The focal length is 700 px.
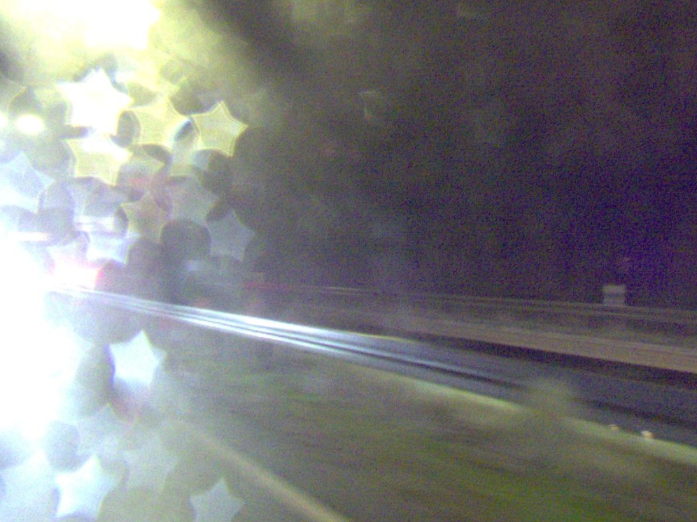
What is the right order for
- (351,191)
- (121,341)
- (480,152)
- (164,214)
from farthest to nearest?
(164,214), (351,191), (480,152), (121,341)

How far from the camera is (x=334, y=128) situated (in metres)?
46.2

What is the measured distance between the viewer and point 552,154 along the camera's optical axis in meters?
29.2

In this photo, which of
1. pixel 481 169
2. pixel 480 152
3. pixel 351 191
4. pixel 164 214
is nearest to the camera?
pixel 481 169

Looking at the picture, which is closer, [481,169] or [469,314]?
[469,314]

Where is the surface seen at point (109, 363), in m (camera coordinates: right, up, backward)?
(-3.44, -1.46, -10.64)

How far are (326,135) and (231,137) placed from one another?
13859 mm

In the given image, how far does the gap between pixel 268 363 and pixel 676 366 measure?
6742 millimetres

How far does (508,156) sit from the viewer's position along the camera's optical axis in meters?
29.4

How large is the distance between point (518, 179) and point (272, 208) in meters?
30.6

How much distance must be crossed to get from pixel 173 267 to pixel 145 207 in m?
14.6

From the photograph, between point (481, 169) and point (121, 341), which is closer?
point (121, 341)

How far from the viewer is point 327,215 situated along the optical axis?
47.0 meters

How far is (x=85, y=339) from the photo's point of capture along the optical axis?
13975 mm

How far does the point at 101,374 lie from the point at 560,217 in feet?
73.0

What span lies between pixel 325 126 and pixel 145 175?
39.5 m

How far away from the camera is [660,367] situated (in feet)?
35.9

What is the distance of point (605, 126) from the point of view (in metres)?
54.2

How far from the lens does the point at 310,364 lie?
824 cm

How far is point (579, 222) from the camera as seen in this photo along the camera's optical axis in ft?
73.6

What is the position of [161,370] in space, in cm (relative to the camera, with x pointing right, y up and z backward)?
(-246, -141, -964)

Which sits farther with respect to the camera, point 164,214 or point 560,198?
point 164,214

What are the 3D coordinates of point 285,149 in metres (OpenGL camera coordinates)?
(-5.04, 8.95, -58.60)
